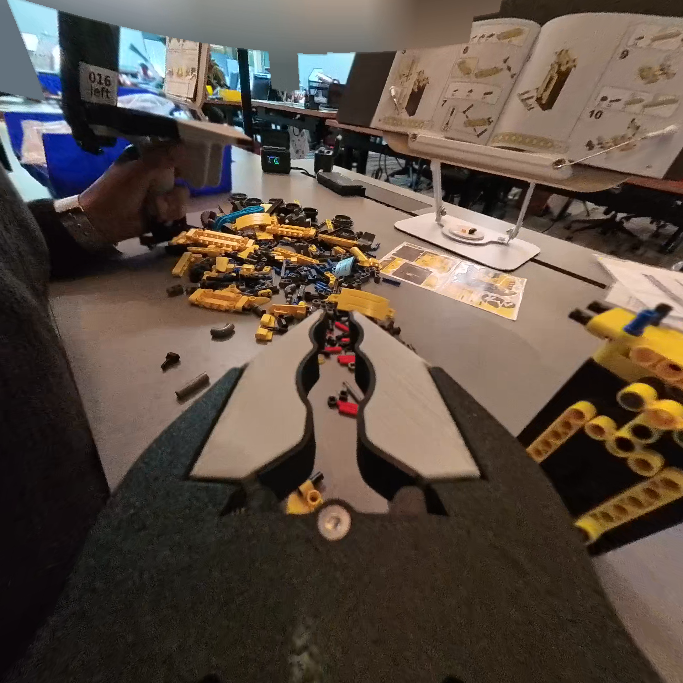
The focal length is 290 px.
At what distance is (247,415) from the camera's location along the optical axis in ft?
0.257

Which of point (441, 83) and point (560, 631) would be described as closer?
point (560, 631)

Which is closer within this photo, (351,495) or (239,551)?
(239,551)

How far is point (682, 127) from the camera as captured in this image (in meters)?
0.285

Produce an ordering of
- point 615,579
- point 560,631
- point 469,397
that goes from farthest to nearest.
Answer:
1. point 615,579
2. point 469,397
3. point 560,631

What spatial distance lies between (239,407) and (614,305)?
19.53 inches

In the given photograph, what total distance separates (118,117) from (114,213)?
0.093m

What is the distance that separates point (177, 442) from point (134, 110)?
1.151 feet

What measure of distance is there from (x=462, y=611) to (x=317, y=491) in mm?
140

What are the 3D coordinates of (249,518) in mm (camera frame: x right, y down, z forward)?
(-17, 32, 52)

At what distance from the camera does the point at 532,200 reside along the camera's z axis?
3.486m

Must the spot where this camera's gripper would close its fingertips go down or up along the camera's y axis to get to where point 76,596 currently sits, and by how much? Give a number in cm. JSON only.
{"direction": "down", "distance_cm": 5.5}

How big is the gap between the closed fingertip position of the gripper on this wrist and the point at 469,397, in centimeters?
8.4

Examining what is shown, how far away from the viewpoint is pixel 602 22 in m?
0.296

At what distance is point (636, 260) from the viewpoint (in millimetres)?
2644

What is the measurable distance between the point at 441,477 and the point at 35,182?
2.699 ft

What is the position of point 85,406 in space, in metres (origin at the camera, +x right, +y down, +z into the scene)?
(-0.176, 0.044, 0.197)

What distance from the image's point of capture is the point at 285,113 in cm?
268.5

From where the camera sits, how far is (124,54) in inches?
158.56

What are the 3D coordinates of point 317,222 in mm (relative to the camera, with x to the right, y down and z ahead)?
(-42, -213, 513)

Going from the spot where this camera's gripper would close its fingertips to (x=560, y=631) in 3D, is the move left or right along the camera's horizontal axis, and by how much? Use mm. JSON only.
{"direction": "right", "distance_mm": 31}

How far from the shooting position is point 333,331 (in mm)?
283

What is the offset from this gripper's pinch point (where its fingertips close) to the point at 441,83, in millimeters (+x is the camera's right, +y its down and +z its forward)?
(137, -337, 238)

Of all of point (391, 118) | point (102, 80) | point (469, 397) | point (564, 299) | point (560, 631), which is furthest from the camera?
point (391, 118)

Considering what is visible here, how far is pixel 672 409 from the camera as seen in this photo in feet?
0.300

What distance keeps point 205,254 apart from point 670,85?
53.0cm

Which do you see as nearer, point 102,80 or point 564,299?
point 102,80
